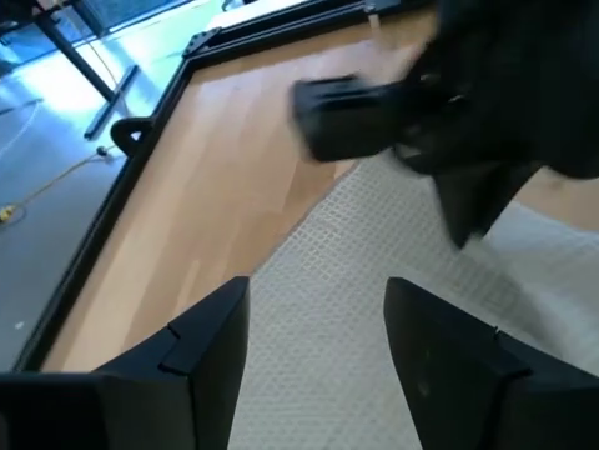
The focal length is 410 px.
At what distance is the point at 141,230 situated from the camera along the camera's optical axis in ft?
1.562

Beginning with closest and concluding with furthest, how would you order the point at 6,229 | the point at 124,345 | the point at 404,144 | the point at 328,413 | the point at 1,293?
the point at 404,144 → the point at 328,413 → the point at 124,345 → the point at 1,293 → the point at 6,229

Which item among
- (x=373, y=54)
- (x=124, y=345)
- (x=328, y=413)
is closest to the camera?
(x=328, y=413)

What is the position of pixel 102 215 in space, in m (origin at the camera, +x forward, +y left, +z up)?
(0.500, 0.249, 0.012)

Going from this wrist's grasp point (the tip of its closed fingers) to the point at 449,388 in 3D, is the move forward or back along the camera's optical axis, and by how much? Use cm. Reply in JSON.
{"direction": "back", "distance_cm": 3.5}

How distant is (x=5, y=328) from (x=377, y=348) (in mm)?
2142

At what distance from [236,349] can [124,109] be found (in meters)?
3.005

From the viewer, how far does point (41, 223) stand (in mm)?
2258

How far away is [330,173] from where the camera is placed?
41.3 cm

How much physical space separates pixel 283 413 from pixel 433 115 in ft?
0.742

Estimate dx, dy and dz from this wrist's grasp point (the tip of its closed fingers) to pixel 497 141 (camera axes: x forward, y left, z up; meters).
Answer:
(0.059, -0.075, 0.054)

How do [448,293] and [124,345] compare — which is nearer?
[448,293]

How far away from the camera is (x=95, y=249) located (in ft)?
1.575

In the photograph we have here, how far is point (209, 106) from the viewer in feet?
1.925

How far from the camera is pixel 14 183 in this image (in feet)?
8.824

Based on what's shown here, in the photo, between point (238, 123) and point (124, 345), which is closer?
point (124, 345)

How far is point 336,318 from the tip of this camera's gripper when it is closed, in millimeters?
215

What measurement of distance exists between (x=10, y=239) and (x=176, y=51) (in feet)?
5.623

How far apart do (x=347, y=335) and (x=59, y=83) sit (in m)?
4.153

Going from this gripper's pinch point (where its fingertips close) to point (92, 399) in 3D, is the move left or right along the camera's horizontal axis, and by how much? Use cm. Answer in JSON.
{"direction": "left", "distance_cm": 2.4}

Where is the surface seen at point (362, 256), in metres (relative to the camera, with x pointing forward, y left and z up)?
(0.341, -0.052, -0.027)

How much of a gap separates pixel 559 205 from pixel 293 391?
0.786 ft

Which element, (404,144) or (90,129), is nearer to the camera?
(404,144)

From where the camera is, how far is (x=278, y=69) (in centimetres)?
57.3

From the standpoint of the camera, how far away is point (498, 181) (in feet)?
0.684

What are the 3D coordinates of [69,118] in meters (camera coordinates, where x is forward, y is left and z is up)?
(2.991, 1.752, 0.811)

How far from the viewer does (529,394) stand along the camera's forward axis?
5.5 cm
